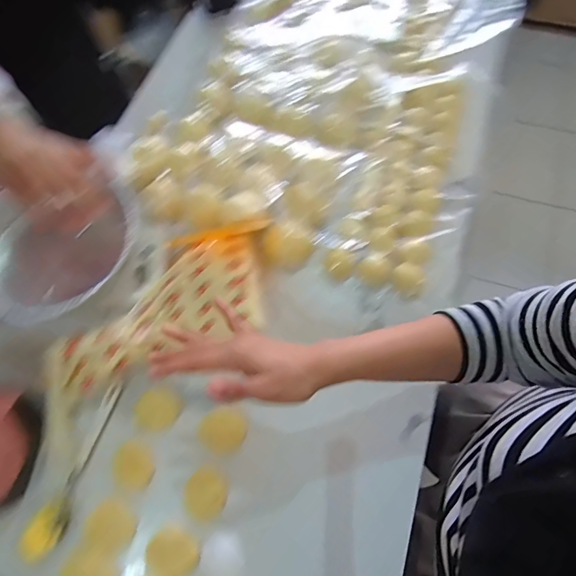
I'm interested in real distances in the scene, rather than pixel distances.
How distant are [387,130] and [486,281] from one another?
3.169 feet

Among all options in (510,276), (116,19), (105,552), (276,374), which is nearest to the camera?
(276,374)

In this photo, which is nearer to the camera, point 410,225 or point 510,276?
point 410,225

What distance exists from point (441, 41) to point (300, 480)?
711mm

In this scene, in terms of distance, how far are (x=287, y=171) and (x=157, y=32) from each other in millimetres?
1525

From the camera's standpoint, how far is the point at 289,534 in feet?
1.468

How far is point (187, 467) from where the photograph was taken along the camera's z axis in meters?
0.458

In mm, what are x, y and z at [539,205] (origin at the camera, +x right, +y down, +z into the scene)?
(979, -320, 1500)

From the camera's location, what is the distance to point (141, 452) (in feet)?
1.492

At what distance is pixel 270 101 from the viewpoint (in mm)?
627

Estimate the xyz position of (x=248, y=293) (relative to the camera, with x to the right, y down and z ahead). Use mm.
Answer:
(-50, 7, 485)

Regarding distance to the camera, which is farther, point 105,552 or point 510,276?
point 510,276

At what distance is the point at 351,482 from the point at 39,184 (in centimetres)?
48.3

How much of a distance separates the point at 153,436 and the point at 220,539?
0.237m

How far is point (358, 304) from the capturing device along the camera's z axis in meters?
0.512

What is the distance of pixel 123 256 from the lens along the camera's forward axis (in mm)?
482

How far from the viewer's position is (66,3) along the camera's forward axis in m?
1.447

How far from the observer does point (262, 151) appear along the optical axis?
1.874 feet

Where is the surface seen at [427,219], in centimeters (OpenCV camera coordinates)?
(19.8, -9.7, 54.7)

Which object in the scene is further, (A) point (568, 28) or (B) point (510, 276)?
(A) point (568, 28)

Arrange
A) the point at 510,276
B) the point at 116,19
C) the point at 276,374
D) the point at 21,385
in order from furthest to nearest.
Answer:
the point at 116,19 > the point at 510,276 > the point at 21,385 > the point at 276,374

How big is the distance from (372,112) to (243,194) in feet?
0.791

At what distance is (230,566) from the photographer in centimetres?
25.7
